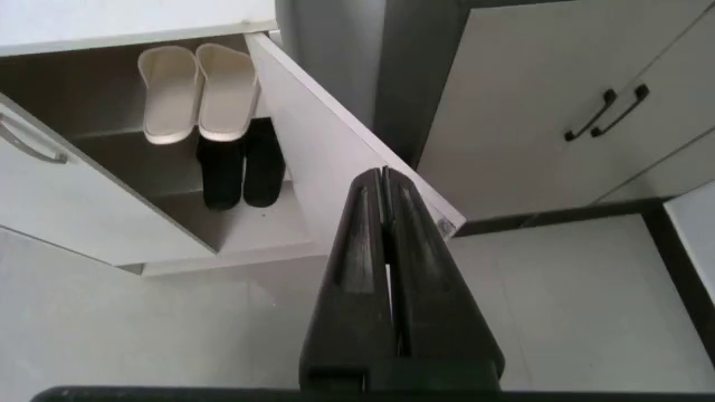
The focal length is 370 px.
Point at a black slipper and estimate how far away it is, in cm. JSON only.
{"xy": [219, 155], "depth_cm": 80.1}
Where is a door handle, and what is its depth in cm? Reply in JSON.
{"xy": [609, 95], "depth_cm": 55.5}
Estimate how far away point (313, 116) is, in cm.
37.2
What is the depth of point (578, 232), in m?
1.207
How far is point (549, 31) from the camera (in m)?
0.420
